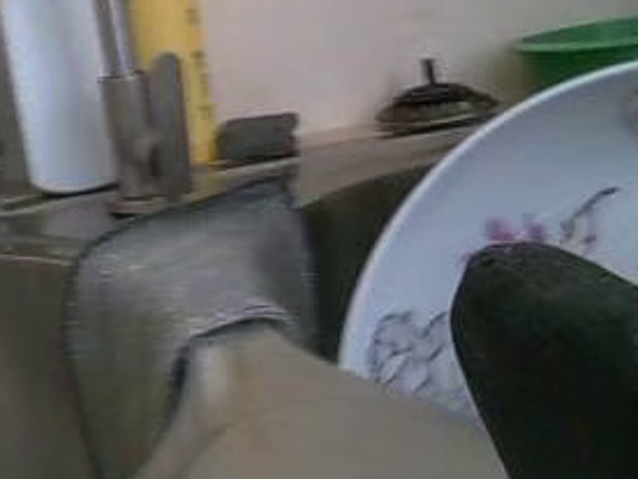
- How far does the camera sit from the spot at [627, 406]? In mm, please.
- approximately 77 millimeters
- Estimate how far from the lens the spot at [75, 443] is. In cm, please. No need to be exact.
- approximately 44 centimeters
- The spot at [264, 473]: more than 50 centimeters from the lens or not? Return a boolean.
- false
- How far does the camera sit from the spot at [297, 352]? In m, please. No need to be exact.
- approximately 0.29 meters
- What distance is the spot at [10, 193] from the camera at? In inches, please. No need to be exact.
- approximately 21 inches
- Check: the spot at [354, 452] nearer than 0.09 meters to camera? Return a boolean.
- false
